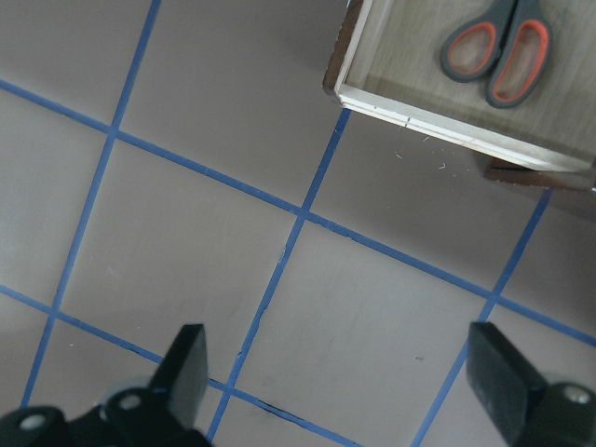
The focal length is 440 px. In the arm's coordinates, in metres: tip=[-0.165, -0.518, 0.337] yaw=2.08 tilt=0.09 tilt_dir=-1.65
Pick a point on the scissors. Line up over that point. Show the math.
Scissors: at (509, 36)
Going straight down, the gripper lands at: (344, 209)
Gap right in the picture ≈ 0.122 m
Gap up in the picture ≈ 0.145 m
Picture right, in the arm's axes = (cos(yaw), sin(yaw)) = (cos(2.08), sin(2.08)) = (-0.487, 0.873)
Picture up, in the arm's axes = (-sin(yaw), cos(yaw)) = (-0.873, -0.487)
Move = gap right * picture right + gap up * picture up = 0.122 * (-0.487, 0.873) + 0.145 * (-0.873, -0.487) = (-0.186, 0.036) m
Target = tip + move = (-0.165, -0.518) + (-0.186, 0.036) = (-0.351, -0.482) m
Length of the move = sqrt((-0.186)^2 + 0.036^2) = 0.189 m
Lined up already (within 0.02 m)? 0.189 >= 0.02, so no
